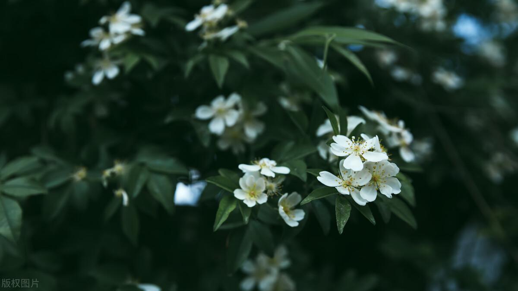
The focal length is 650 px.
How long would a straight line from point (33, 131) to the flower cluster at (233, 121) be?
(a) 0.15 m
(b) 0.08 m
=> a
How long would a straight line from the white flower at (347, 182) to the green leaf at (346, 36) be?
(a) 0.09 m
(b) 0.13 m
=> a
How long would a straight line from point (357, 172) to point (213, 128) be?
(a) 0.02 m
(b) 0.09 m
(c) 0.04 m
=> b
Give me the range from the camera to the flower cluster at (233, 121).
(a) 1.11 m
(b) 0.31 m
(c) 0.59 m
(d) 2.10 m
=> b
